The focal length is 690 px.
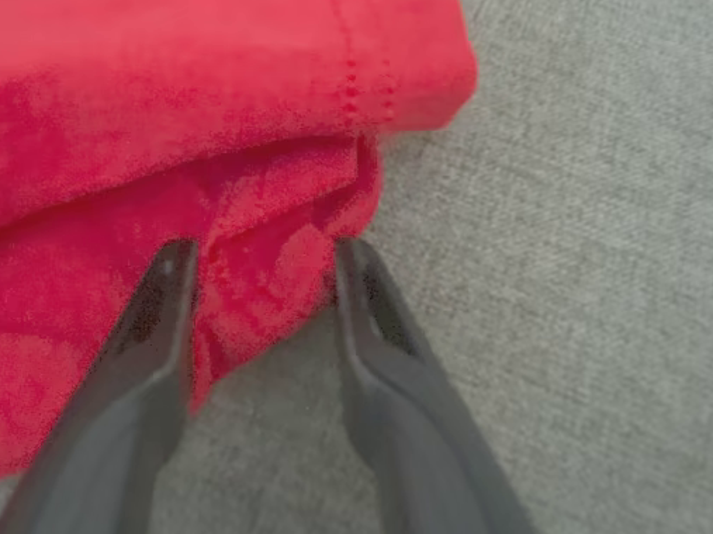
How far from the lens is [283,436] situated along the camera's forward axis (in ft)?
0.31

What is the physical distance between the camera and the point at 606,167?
0.398ft

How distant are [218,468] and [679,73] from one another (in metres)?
0.11

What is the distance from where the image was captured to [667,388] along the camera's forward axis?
10.8 centimetres

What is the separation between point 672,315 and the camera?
113mm

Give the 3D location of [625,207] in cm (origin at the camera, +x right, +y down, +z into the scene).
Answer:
(4.4, -1.0, 11.9)

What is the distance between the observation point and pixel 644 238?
0.12 metres

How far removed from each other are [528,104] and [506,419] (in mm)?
55

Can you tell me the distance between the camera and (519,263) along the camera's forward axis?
111 millimetres

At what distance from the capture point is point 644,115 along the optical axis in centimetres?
12.8

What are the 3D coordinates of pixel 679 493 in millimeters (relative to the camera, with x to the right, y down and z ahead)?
(44, 31, 103)

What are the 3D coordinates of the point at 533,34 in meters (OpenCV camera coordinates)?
(0.033, -0.044, 0.131)

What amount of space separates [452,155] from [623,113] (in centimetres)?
3.5

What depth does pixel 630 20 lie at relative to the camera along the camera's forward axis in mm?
138

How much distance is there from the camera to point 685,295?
11.4 centimetres
